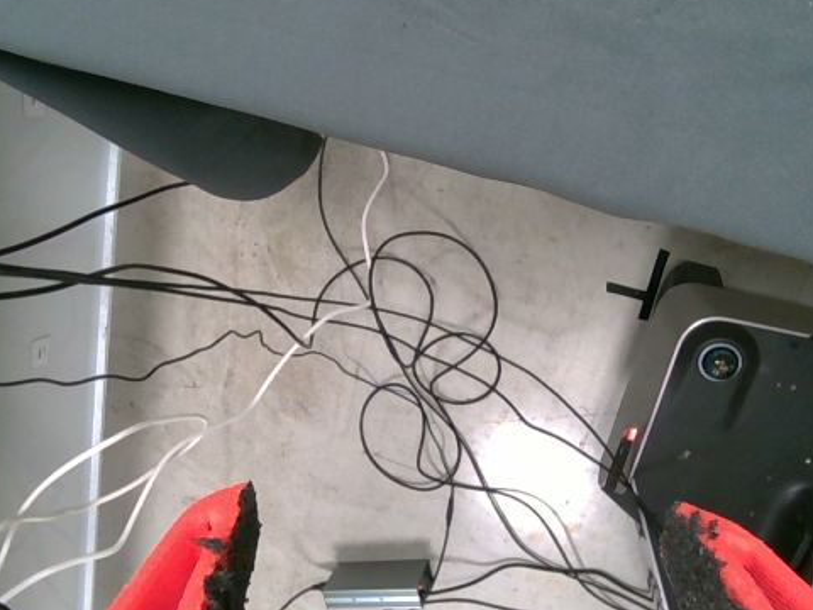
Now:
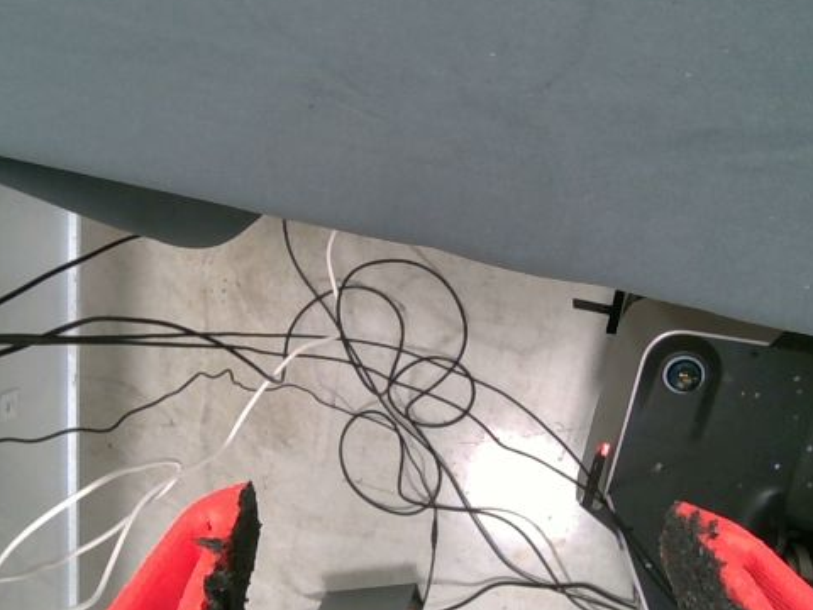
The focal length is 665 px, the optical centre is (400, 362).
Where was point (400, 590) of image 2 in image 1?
[412, 565]
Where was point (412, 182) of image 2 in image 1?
[504, 109]
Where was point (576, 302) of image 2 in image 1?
[611, 286]
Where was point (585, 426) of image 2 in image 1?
[610, 411]
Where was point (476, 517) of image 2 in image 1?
[493, 497]
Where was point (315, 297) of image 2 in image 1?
[346, 266]
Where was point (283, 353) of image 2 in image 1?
[312, 317]
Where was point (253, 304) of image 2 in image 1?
[282, 270]
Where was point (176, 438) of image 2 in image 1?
[198, 399]
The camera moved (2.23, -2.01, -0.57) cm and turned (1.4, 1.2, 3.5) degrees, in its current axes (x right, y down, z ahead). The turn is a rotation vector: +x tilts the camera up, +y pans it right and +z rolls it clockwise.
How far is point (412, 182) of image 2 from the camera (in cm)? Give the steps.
Same point in image 1: (504, 109)
Lens distortion: small
With the camera's turn undone = (504, 109) rotated by (-1.4, -1.2, -3.5) degrees = (474, 123)
Disparity in x = 474 - 412 = 62 px
Pixels from centre = 474 - 400 = 74 px
Depth = (focal length * move right - pixels from centre * move ahead) / disparity = (665 * 2.23 - 74 * (-0.57)) / 62 = (1482.95 - (-42.18)) / 62 = 1525.13 / 62 = 24.6 cm
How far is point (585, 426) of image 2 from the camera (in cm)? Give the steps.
Same point in image 1: (610, 411)
Lens distortion: small
With the camera's turn undone = (610, 411) rotated by (-1.4, -1.2, -3.5) degrees = (598, 415)
Disparity in x = 598 - 585 = 13 px
Pixels from centre = 598 - 400 = 198 px
Depth = (focal length * move right - pixels from centre * move ahead) / disparity = (665 * 2.23 - 198 * (-0.57)) / 13 = (1482.95 - (-112.86)) / 13 = 1595.81 / 13 = 122.8 cm
